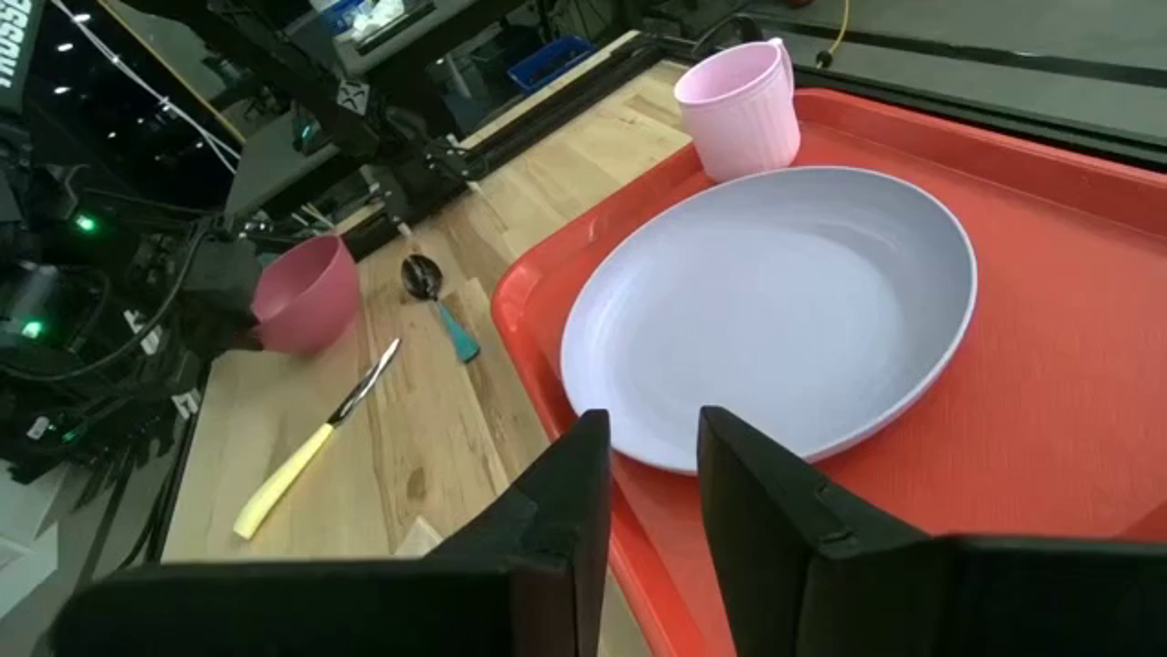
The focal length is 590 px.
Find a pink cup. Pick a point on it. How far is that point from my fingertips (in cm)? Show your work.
Where the fingertips would meet: at (655, 434), depth ≈ 10.9 cm
Pink cup: at (748, 154), depth ≈ 46.2 cm
Ahead = object depth − fingertip depth = 46.2 − 10.9 = 35.3 cm
Right of the fingertips ≈ 10.8 cm
Down from the fingertips ≈ -16.0 cm
Straight-line distance = √(ahead² + right² + down²) = √(35.3² + 10.8² + (-16.0)²) = 40.2 cm
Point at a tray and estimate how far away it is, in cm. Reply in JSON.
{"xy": [1023, 453], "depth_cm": 26.6}
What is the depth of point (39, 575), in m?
2.530
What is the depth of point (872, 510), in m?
0.066
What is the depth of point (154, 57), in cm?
311.1
